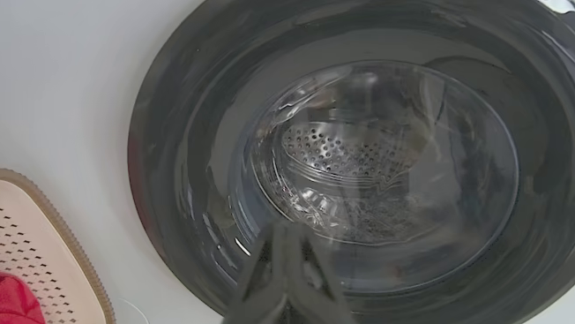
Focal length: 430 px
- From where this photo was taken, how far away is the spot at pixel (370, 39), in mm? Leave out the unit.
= 377
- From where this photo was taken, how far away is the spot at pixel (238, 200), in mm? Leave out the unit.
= 498
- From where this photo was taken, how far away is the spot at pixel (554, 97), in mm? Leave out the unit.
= 369
